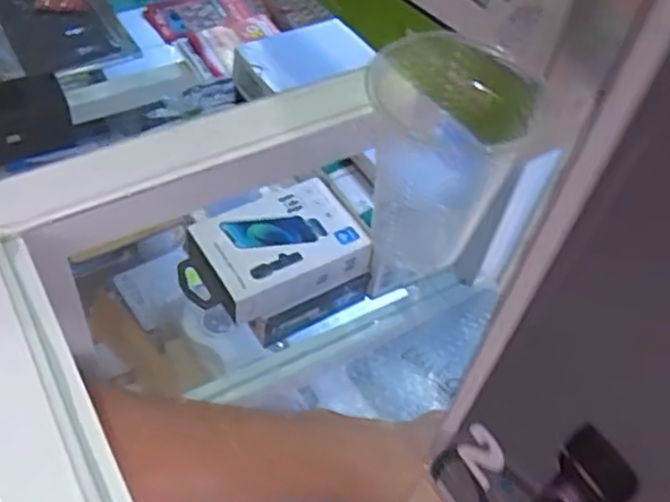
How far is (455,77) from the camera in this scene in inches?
13.20

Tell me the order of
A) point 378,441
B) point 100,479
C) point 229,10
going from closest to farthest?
point 100,479
point 378,441
point 229,10

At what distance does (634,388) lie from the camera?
148 mm

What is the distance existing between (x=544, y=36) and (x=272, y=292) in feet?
0.906

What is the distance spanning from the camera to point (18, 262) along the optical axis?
0.275 meters

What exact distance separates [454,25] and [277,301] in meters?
0.257

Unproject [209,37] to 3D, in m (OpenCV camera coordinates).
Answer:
(-0.138, -0.234, 0.755)

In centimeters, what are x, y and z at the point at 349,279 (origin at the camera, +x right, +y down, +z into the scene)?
(1.1, 2.2, 55.0)

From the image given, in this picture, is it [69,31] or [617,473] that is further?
[69,31]

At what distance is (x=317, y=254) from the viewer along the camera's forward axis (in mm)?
527

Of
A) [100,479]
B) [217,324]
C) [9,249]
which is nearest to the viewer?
[100,479]

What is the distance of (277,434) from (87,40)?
55.2cm

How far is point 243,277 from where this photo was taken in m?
0.499

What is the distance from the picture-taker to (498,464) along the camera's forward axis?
0.651 feet

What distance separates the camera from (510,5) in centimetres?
28.9

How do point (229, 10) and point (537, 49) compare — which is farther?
point (229, 10)

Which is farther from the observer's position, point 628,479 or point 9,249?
point 9,249

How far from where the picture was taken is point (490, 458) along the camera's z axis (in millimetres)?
200

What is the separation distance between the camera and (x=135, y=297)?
0.786 metres

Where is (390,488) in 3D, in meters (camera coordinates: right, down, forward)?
(0.029, 0.126, 0.371)

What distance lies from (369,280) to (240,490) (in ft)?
0.762

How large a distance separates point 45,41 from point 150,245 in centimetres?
26.4
